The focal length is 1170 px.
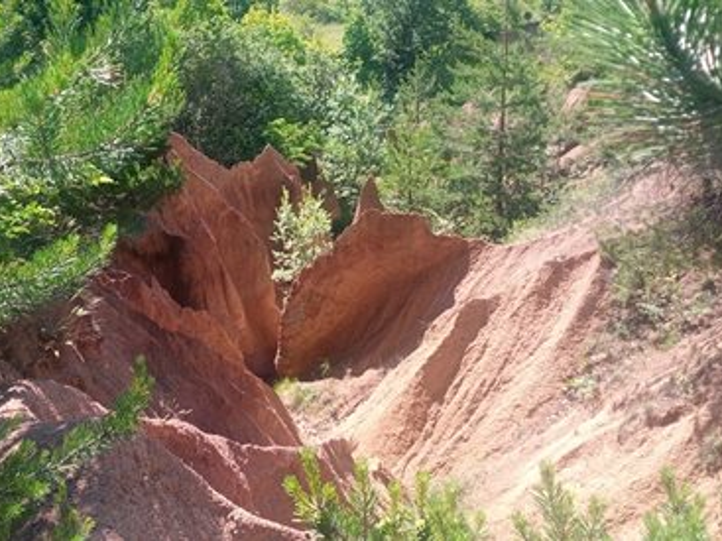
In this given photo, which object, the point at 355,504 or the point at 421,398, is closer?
the point at 355,504

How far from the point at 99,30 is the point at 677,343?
7879mm

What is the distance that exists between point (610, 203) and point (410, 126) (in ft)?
57.7

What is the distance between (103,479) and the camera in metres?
6.95

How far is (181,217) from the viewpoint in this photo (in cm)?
1715

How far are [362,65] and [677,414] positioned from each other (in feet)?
138

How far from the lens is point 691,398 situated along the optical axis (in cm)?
1105

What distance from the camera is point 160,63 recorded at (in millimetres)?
6433

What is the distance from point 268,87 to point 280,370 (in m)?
11.9

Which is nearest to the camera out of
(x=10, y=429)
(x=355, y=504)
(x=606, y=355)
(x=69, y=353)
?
(x=355, y=504)

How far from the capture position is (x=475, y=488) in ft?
43.6

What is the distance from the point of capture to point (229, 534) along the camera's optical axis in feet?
24.8

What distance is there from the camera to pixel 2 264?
6.65 m

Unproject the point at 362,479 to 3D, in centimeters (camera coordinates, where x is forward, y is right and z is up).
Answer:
(483, 1, -86)

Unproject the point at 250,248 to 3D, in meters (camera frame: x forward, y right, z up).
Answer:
(19.61, -1.85, 0.36)

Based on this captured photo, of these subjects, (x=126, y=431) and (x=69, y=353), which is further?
(x=69, y=353)

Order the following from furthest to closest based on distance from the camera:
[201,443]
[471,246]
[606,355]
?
1. [471,246]
2. [606,355]
3. [201,443]

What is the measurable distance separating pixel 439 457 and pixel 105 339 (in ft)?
17.0

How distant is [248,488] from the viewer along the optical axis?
944 cm

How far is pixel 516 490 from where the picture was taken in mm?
12305

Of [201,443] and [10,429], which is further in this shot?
[201,443]

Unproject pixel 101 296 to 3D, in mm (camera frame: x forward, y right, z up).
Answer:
(12725, -2856, -282)

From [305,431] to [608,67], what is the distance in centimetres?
1161
